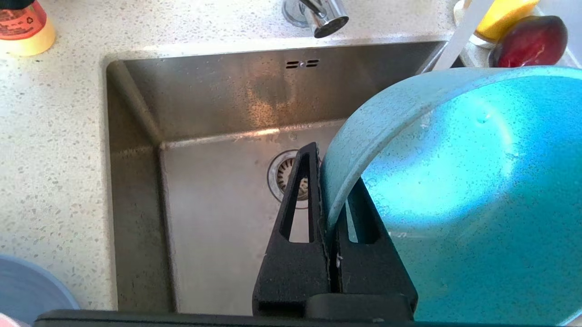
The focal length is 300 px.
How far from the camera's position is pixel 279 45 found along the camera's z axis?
15.46 inches

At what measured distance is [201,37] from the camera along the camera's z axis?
0.372 meters

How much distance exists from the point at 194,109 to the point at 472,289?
0.424 metres

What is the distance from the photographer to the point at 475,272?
0.156m

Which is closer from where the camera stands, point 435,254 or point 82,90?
point 435,254

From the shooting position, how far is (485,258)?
0.157m

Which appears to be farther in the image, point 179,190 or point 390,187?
point 179,190

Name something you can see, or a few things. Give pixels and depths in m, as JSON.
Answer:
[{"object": "apple", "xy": [529, 38], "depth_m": 0.400}, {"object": "bowl", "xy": [454, 181], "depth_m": 0.163}, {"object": "blue-grey plate", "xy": [27, 290], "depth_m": 0.221}, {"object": "pear", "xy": [504, 13], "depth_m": 0.425}]

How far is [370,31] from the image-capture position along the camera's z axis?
1.432 ft

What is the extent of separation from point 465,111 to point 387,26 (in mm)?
367

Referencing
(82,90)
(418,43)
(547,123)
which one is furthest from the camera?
(418,43)

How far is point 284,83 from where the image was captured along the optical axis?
460mm

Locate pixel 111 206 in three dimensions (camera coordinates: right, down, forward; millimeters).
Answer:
(-167, 36, 273)

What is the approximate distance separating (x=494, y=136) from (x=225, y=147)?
455 mm

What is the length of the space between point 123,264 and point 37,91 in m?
0.199

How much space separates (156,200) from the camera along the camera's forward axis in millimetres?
448

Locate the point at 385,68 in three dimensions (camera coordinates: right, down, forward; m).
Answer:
(0.156, -0.165, 0.490)

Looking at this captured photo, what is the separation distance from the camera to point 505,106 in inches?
5.37
